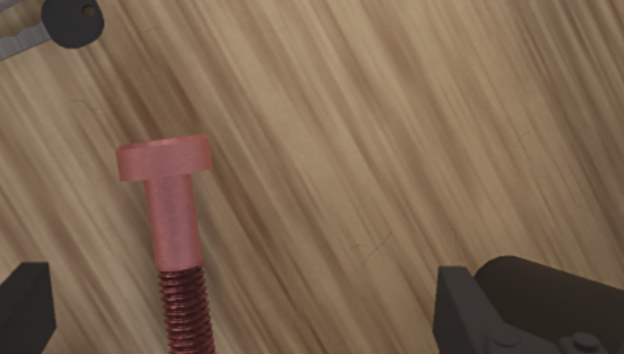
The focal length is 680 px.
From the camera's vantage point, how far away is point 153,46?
0.23 metres

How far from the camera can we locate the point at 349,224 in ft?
0.83

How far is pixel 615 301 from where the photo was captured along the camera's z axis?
202mm

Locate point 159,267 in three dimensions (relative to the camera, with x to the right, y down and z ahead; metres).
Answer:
(-0.049, 0.029, 0.219)

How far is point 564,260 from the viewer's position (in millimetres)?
277

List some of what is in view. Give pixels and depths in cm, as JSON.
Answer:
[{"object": "bolt", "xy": [178, 250], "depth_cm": 21.6}, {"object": "key", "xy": [54, 26], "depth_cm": 22.1}]

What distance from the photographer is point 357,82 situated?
252 millimetres

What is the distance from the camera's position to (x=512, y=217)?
0.888ft

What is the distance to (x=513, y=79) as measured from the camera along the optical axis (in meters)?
0.27

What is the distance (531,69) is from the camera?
10.60 inches
